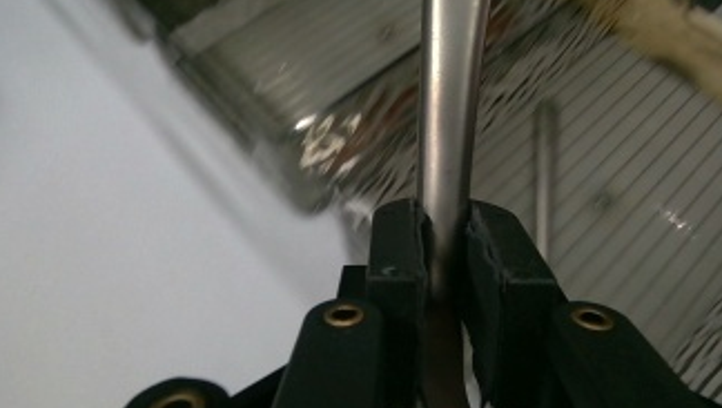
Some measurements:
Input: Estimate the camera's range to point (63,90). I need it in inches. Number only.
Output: 12.7
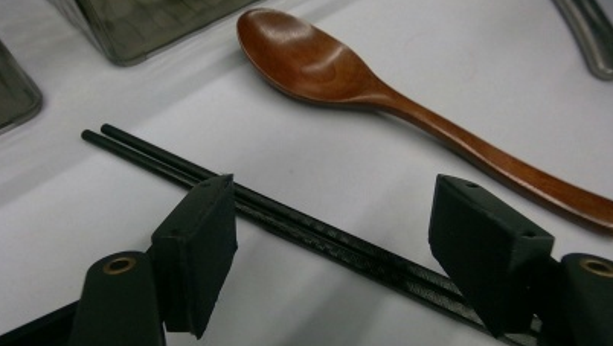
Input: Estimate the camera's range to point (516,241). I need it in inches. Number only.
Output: 2.4
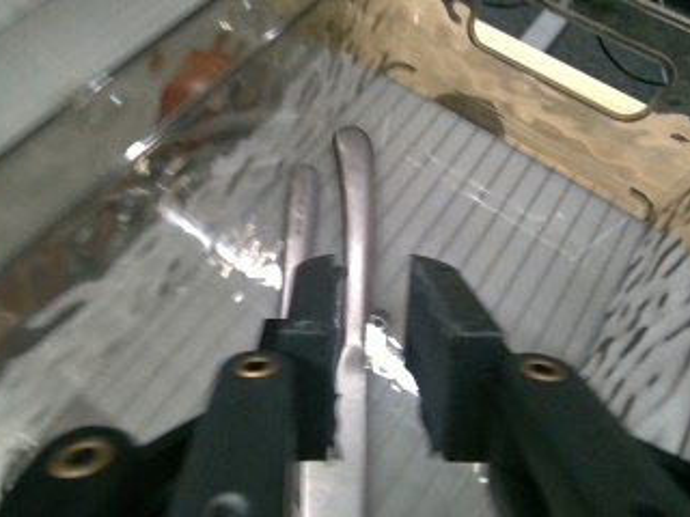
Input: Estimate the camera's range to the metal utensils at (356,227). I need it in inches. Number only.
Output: 8.0
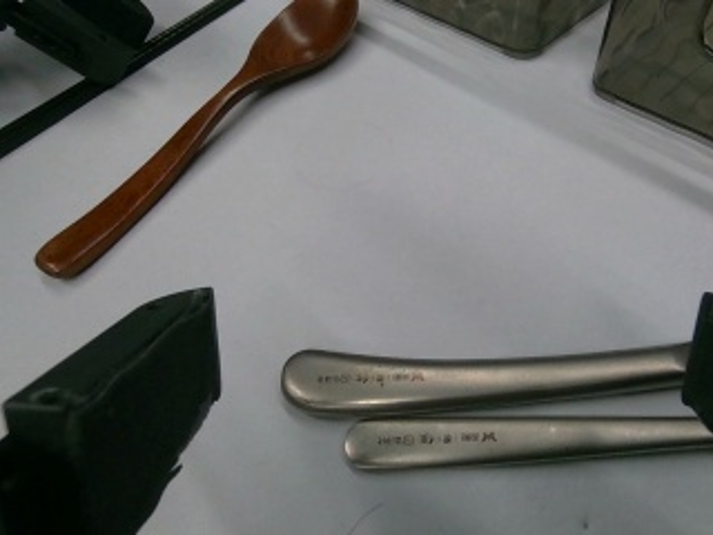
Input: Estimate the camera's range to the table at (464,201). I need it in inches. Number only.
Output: 6.7
